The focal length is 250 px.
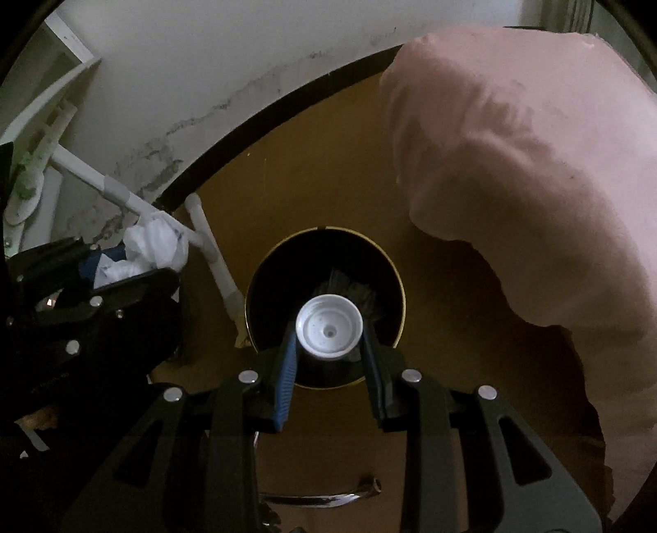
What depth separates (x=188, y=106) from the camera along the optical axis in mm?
528

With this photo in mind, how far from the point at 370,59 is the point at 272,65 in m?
0.378

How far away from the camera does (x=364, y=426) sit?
17.90 inches

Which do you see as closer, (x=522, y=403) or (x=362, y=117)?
(x=522, y=403)

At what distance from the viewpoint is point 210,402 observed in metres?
0.064

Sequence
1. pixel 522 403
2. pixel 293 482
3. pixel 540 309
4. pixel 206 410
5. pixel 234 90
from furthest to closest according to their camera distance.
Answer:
pixel 234 90, pixel 293 482, pixel 522 403, pixel 540 309, pixel 206 410

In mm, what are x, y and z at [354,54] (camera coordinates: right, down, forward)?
(83, -761, 648)

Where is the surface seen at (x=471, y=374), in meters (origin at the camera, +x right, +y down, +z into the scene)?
(0.290, 0.218, 0.427)

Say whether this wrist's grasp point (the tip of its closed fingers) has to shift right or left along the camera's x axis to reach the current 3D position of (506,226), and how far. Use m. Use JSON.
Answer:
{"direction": "right", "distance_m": 0.188}

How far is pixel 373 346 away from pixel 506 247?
0.806 ft

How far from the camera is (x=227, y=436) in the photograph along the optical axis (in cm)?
4.8

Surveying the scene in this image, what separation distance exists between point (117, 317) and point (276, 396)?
0.075m

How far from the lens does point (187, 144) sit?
2.069 ft

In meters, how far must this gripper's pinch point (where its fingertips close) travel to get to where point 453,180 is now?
0.228

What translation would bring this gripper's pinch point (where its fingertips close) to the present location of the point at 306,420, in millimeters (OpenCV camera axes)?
(-53, 296, 354)

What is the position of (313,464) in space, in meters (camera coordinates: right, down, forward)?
(-0.039, 0.447, 0.448)

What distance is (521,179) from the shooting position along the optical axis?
0.173m

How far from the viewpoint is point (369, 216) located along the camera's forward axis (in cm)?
58.3

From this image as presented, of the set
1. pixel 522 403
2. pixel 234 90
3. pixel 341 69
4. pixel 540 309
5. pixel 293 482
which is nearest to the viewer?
pixel 540 309

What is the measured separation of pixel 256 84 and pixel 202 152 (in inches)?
11.11

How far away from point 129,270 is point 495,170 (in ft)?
0.960

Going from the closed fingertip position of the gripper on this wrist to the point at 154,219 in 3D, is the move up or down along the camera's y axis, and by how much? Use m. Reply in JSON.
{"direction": "up", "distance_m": 0.060}

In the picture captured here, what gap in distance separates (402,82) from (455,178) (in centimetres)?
15.1

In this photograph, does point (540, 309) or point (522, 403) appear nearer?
point (540, 309)

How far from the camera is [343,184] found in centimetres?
62.6

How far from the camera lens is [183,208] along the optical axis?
2.520 feet

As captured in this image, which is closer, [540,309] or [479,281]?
[540,309]
